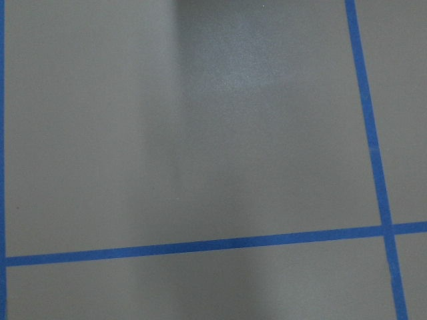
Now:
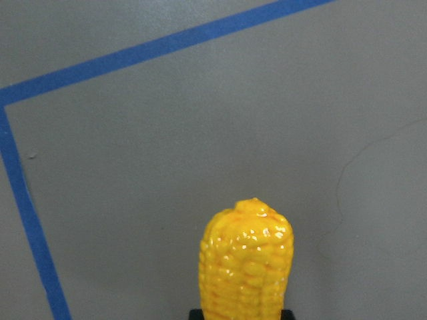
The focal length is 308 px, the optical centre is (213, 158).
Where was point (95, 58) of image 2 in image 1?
[68, 250]
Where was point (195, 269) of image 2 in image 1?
out of view
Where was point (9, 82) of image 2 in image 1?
[23, 253]
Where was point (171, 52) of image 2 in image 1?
[108, 256]
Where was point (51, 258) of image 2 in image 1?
out of view
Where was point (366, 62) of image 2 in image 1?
[218, 287]
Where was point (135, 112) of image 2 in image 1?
[81, 285]
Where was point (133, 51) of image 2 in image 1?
[88, 251]
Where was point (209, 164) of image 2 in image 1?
out of view
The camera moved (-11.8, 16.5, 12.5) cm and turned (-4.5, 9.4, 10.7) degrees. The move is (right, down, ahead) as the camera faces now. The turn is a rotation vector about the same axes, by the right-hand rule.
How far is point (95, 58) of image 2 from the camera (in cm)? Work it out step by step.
Match in image 1: (68, 250)
Lens distortion: small
Corrected for the turn = (68, 250) rotated by (4.5, -9.4, -10.7) degrees = (25, 263)
Disparity in y = 263 - 58 = 205 px
Pixels from centre = 263 - 158 = 105 px
Depth = (focal length * move down - pixels from centre * move ahead) / disparity = (308 * 16.5 - 105 * 12.5) / 205 = (5082 - 1312.5) / 205 = 3769.5 / 205 = 18.4 cm
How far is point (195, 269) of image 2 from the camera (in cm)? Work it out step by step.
Match in image 1: out of view, so can't triangulate
Estimated depth: about 18.2 cm
